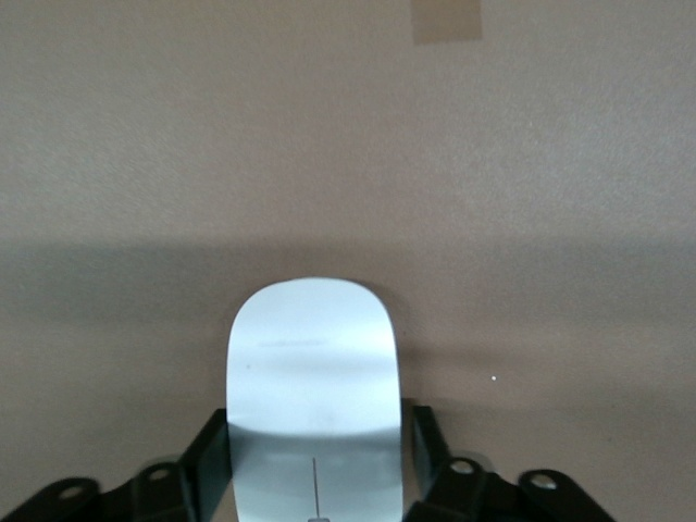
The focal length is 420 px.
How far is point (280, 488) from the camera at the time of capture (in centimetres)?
13.9

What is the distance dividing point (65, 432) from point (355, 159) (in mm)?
149

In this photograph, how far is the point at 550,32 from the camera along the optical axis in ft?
0.46

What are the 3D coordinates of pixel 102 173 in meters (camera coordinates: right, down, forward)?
(-0.088, -0.033, 0.148)

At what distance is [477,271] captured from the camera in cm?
14.9

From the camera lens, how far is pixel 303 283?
143mm

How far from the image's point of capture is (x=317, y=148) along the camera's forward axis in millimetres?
146

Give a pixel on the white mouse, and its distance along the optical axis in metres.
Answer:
(312,375), 0.137 metres

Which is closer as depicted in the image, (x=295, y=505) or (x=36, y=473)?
(x=295, y=505)

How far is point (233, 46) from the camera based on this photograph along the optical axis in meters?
0.14

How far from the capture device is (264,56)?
0.14 metres

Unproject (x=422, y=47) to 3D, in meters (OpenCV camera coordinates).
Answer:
(0.024, -0.074, 0.142)

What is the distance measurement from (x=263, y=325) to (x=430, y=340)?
59 mm

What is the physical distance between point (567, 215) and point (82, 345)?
7.15 inches

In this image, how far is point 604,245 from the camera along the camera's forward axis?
14.8cm

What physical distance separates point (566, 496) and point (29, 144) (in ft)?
0.65
